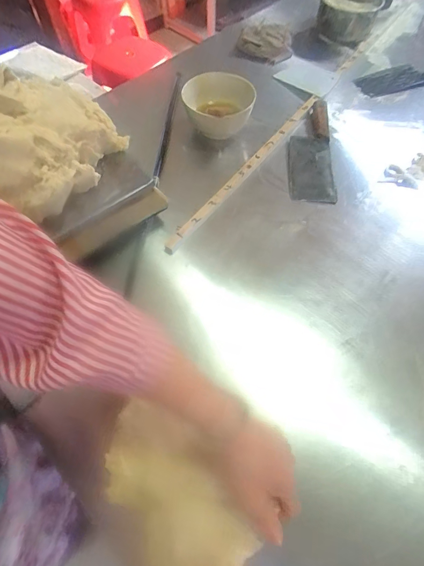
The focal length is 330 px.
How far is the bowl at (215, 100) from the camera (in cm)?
68.5
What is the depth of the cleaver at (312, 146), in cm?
67.6
